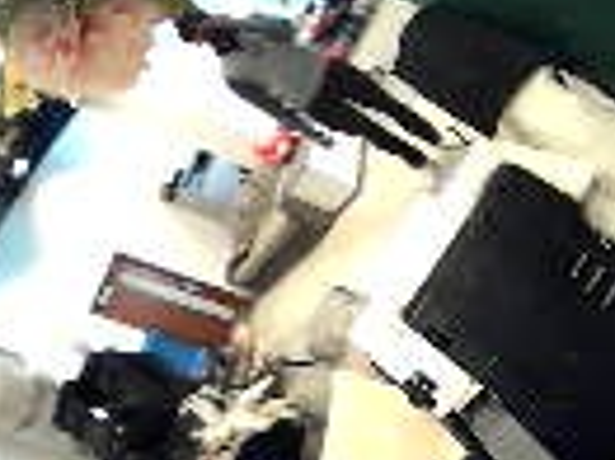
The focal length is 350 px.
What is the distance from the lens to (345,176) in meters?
3.071

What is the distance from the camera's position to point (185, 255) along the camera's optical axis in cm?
447.8

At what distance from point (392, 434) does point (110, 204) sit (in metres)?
4.648

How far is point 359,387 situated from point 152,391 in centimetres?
63.1

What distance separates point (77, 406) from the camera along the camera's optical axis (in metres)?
0.224

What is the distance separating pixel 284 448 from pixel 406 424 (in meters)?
1.863

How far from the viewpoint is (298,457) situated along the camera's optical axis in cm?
205.5

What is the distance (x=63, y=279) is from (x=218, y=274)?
1967mm

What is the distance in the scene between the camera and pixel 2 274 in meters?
3.169

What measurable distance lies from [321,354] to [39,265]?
4.312 meters

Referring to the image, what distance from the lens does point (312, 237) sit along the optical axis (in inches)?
138.14

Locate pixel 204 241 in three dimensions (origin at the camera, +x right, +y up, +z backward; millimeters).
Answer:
(-1398, -132, -4716)

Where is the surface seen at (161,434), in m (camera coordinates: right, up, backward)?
(-0.113, -0.157, -0.231)

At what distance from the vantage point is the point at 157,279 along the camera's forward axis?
4173 millimetres

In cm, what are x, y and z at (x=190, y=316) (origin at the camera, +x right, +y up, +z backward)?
(-147.1, -106.2, -418.9)

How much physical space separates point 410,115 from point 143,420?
2133mm

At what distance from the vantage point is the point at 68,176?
4.154m

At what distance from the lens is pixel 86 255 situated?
381.6 centimetres
